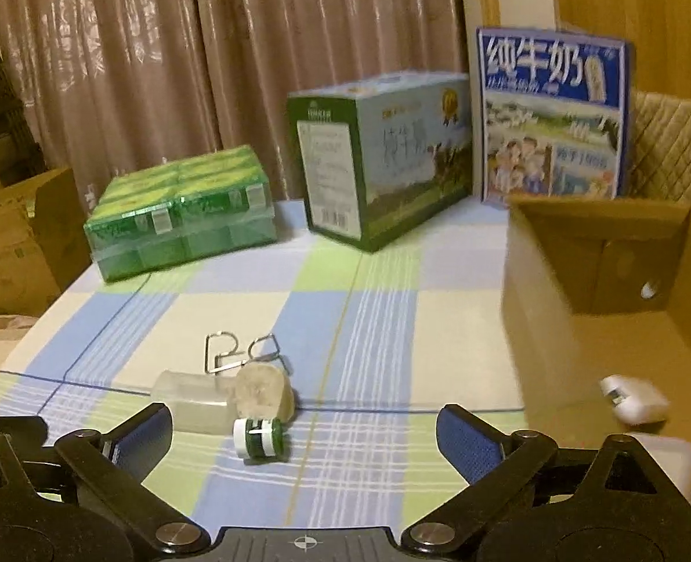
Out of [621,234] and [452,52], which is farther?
[452,52]

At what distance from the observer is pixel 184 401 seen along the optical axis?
33.2 centimetres

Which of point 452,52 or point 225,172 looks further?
point 452,52

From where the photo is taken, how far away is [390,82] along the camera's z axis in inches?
21.84

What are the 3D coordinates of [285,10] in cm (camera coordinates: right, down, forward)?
(-18.6, -95.3, 129.9)

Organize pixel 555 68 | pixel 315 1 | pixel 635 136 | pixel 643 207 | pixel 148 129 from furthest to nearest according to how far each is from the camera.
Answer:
pixel 148 129
pixel 315 1
pixel 635 136
pixel 555 68
pixel 643 207

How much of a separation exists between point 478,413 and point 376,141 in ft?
1.09

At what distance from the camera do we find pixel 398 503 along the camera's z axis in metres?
0.27

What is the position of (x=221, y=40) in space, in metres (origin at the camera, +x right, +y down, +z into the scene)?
(-0.397, -0.822, 1.265)

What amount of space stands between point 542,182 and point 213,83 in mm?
1201

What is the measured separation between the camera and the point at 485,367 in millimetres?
374

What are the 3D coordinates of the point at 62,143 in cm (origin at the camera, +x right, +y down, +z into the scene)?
(-123.2, -63.4, 156.0)

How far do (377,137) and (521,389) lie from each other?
33.1 centimetres

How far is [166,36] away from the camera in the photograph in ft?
4.34

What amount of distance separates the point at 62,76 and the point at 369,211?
166.9 centimetres

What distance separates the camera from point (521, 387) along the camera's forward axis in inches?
13.25

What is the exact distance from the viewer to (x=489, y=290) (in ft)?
1.55

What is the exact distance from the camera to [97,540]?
46 mm

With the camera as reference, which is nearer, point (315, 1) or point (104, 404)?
point (104, 404)

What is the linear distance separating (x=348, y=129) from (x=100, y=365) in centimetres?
39.2

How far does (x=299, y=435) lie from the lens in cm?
32.8

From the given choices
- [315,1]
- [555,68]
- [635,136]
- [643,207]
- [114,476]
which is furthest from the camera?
[315,1]

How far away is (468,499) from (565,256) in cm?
37.4
